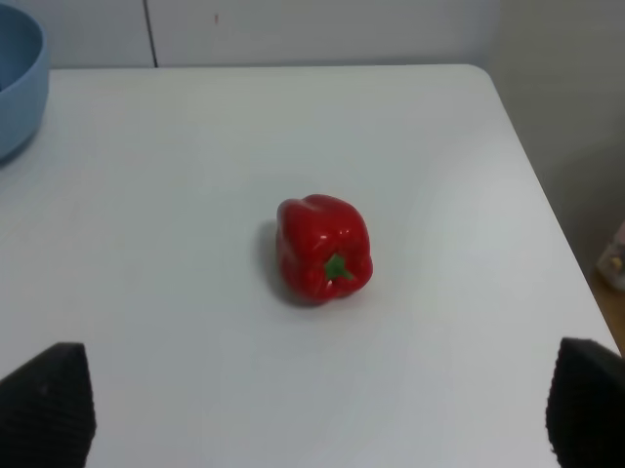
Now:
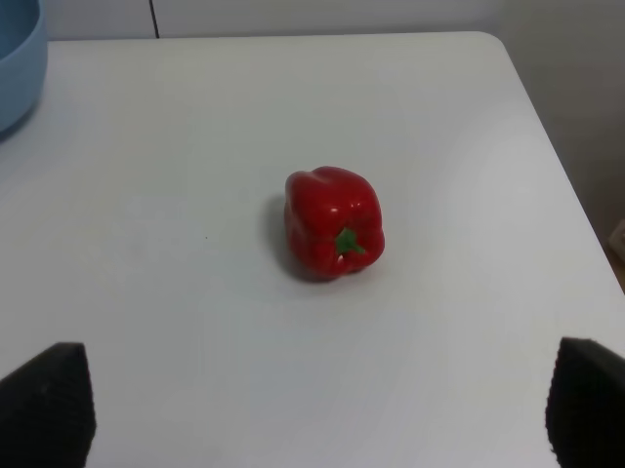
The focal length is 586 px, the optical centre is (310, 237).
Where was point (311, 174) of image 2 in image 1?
[301, 201]
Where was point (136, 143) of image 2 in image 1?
[132, 170]
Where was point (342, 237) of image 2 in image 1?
[331, 263]
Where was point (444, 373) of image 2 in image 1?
[430, 396]
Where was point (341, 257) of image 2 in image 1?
[330, 283]
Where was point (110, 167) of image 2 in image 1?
[107, 193]
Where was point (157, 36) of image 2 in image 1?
[155, 65]
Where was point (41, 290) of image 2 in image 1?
[38, 313]
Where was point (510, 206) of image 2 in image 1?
[494, 233]
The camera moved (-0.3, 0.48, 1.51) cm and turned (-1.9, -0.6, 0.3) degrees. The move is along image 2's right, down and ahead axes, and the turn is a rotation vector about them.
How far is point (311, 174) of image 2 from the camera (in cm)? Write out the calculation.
In image 1: (301, 201)
Lens distortion: small
With the camera's turn undone = (301, 201) rotated by (1.9, 0.6, -0.3) degrees = (307, 181)
Shift in y = 181 - 174 = 7 px, too small to triangulate
Depth by eye: about 45.5 cm
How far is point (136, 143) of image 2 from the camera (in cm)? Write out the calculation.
In image 1: (132, 170)
Lens distortion: small
With the camera's turn undone = (132, 170) rotated by (1.9, 0.6, -0.3) degrees = (138, 151)
Shift in y = 151 - 143 = 8 px, too small to triangulate
Depth by eye: about 53.6 cm
